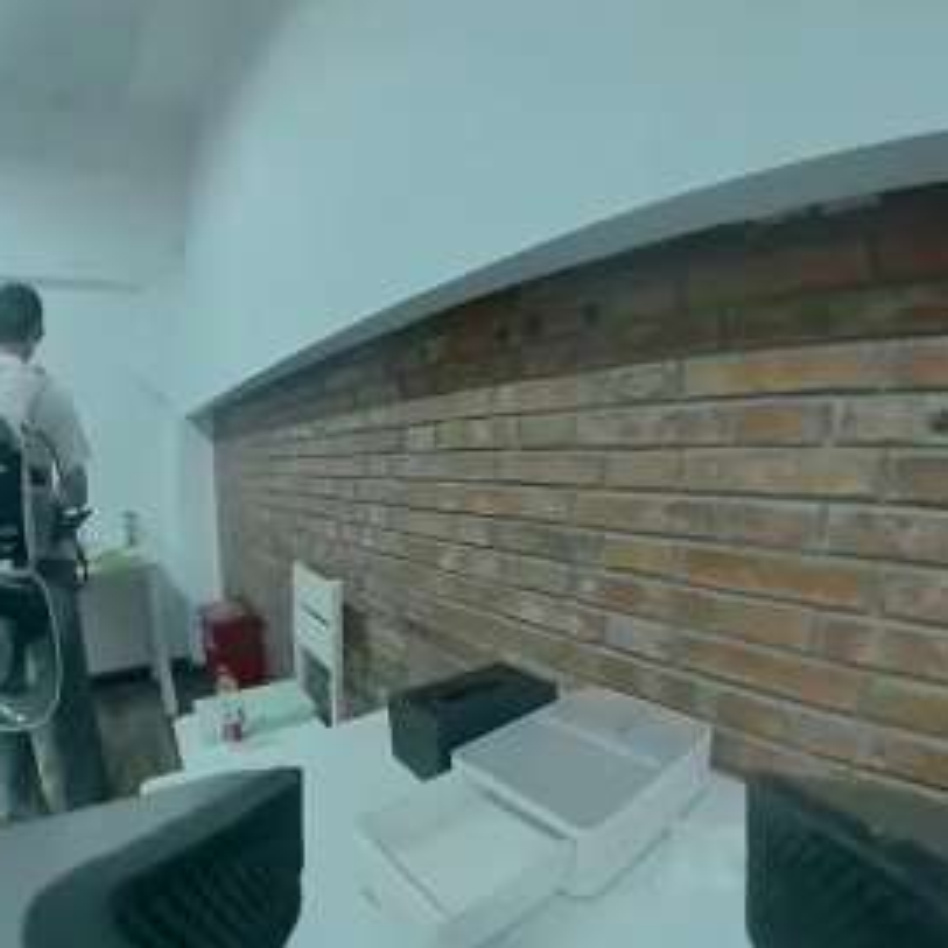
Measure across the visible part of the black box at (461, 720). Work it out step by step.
Actual size ≈ 22.3 cm
Endpoints: (393, 743), (553, 690)
Apparent size = √((553 - 393)² + (743 - 690)²) = 169 px
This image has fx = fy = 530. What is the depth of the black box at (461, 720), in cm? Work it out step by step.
Depth = focal length · actual size / apparent size = 530 · 22.3 / 169 = 69.9 cm
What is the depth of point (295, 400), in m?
1.575
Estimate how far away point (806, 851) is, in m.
0.064
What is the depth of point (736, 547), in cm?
60.5
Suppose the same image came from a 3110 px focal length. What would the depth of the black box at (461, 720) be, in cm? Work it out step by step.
Depth = focal length · actual size / apparent size = 3110 · 22.3 / 169 = 410.4 cm
